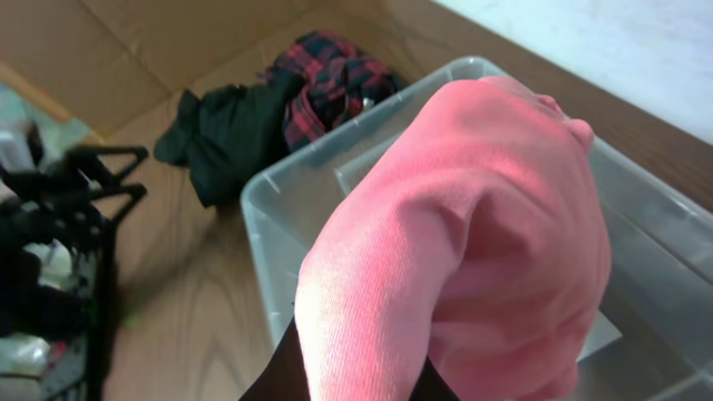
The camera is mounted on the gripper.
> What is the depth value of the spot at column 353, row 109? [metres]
approximately 0.518 m
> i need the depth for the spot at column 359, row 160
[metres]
approximately 0.381 m
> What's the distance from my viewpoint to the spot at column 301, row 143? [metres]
approximately 0.537 m
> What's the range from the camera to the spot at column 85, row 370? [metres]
approximately 0.458 m
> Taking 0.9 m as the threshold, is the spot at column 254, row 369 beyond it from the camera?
no
